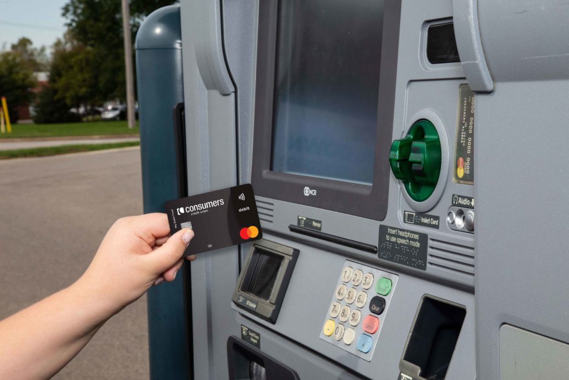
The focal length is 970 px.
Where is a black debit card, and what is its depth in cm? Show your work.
Pixel: (216, 218)
Endpoints: (169, 222), (258, 215)
Span in pixels = sqrt((258 - 169)**2 + (222 - 215)**2) = 89 px
Actual span ~ 9.3 cm
Distance from the camera = focal length * actual span / span in pixels = 970 * 9.3 / 89 = 101.4 cm
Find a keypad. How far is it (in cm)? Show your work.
Pixel: (358, 309)
Endpoints: (346, 350), (370, 266)
Span in pixels = sqrt((370 - 346)**2 + (350 - 266)**2) = 87 px
Actual span ~ 8.5 cm
Distance from the camera = focal length * actual span / span in pixels = 970 * 8.5 / 87 = 94.8 cm
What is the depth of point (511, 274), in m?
0.77
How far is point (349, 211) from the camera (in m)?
0.97
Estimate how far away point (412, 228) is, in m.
0.90
